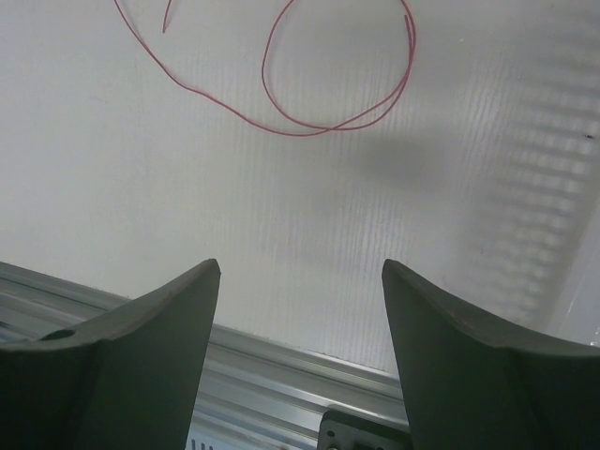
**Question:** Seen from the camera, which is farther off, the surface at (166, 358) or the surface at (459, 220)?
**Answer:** I'd go with the surface at (459, 220).

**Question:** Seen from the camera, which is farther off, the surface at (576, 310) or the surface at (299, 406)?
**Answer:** I'd go with the surface at (299, 406).

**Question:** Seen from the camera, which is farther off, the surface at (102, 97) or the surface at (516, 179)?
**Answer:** I'd go with the surface at (102, 97).

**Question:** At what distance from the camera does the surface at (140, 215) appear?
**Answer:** 30.2 cm.

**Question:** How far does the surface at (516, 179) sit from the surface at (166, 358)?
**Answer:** Looks like 20.5 cm.

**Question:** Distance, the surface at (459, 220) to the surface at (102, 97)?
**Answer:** About 27.4 cm.

